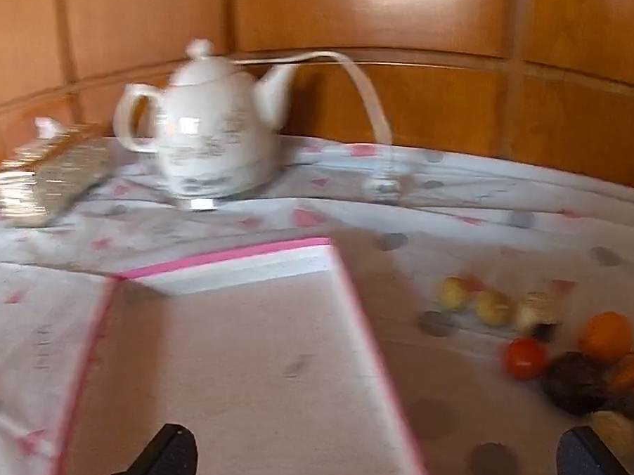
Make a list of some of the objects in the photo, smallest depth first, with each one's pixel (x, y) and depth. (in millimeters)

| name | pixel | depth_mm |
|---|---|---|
| dark brown dried fruit | [574, 382] | 241 |
| red tomato | [525, 358] | 259 |
| orange fruit | [606, 338] | 265 |
| small yellow fruit | [492, 308] | 301 |
| small yellow fruit | [453, 294] | 311 |
| white floral teapot | [216, 127] | 418 |

